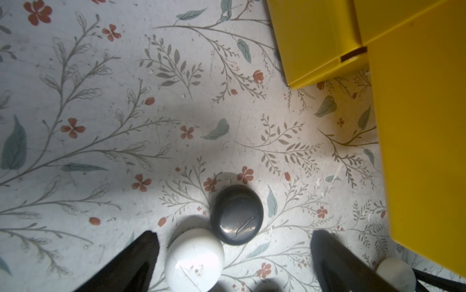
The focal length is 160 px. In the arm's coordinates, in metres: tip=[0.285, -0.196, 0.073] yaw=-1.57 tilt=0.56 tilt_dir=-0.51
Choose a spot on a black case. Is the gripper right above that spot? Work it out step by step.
Black case: at (237, 214)
Spot straight below the gripper: (217, 212)
Gap right in the image: about 0.017 m
Gap up in the image: about -0.003 m
Image right, in the arm's axes = (cos(yaw), sin(yaw)) = (cos(-1.57), sin(-1.57)) = (0.001, -1.000)
Image up, in the arm's axes = (-sin(yaw), cos(yaw)) = (1.000, 0.001)
Move = gap right * image right + gap up * image up = 0.017 * (0.001, -1.000) + (-0.003) * (1.000, 0.001) = (-0.003, -0.017) m
Goal = tip + move = (0.285, -0.196) + (-0.003, -0.017) = (0.282, -0.213) m
Distance to move = sqrt((-0.003)^2 + (-0.017)^2) = 0.017 m
Lined up (within 0.02 m)? 0.017 < 0.02, so yes
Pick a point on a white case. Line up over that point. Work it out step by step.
White case: at (193, 260)
Spot straight below the gripper: (217, 212)
Gap right in the image: about -0.019 m
Gap up in the image: about -0.033 m
Image right, in the arm's axes = (cos(yaw), sin(yaw)) = (cos(-1.57), sin(-1.57)) = (0.001, -1.000)
Image up, in the arm's axes = (-sin(yaw), cos(yaw)) = (1.000, 0.001)
Move = gap right * image right + gap up * image up = -0.019 * (0.001, -1.000) + (-0.033) * (1.000, 0.001) = (-0.033, 0.019) m
Goal = tip + move = (0.285, -0.196) + (-0.033, 0.019) = (0.252, -0.177) m
Distance to move = sqrt((-0.033)^2 + 0.019^2) = 0.038 m
Lined up before the move (within 0.02 m)? 0.038 >= 0.02, so no
